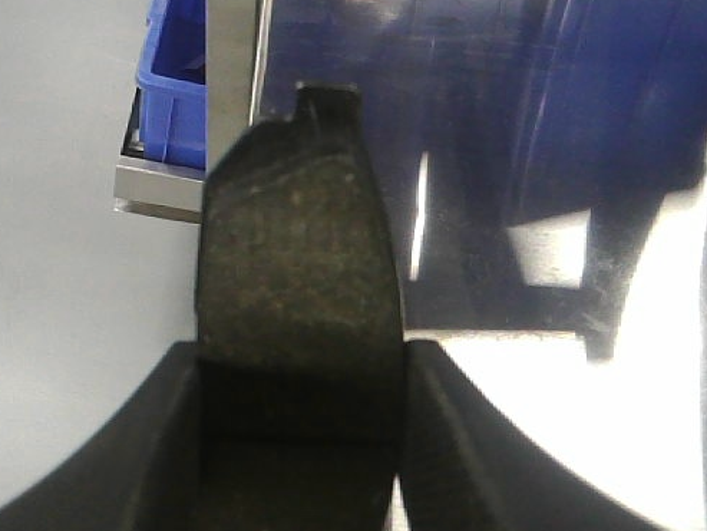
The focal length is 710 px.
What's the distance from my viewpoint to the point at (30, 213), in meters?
Maybe 1.214m.
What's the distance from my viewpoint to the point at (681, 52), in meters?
Maybe 0.553m.
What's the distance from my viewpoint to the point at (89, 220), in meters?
Maybe 1.225m.
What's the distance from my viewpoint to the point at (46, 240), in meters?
Maybe 1.192m.
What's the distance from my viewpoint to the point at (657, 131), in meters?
Maybe 0.491m.
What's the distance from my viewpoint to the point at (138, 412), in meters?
Maybe 0.096m.
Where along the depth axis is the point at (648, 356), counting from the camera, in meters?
Approximately 0.379m.
